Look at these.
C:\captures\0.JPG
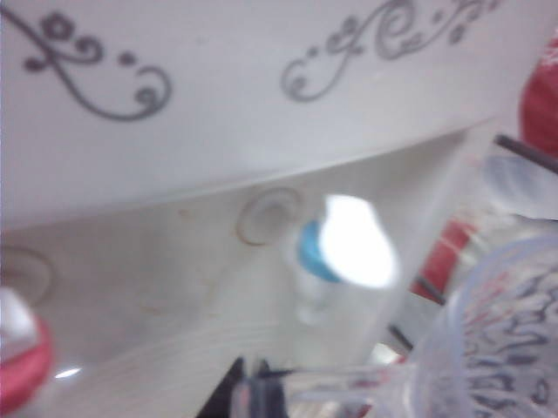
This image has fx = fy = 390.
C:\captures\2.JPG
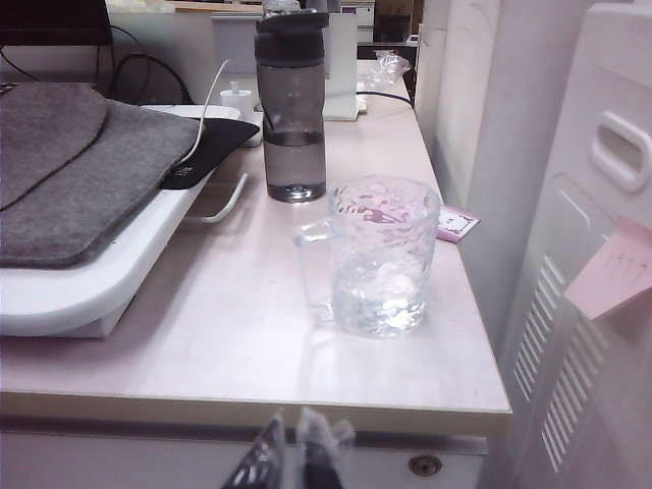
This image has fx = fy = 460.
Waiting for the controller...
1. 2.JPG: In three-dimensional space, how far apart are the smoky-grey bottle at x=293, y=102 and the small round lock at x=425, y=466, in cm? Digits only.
35.5
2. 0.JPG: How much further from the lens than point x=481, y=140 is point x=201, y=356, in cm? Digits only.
6.6
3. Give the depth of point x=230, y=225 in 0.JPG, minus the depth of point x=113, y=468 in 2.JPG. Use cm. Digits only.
-18.4
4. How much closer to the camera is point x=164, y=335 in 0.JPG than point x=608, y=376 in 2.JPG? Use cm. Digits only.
16.5
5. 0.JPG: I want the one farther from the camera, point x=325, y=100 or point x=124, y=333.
point x=124, y=333
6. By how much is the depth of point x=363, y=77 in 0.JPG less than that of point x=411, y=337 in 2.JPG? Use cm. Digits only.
24.0
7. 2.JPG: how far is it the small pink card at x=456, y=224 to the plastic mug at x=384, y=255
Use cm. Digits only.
20.0
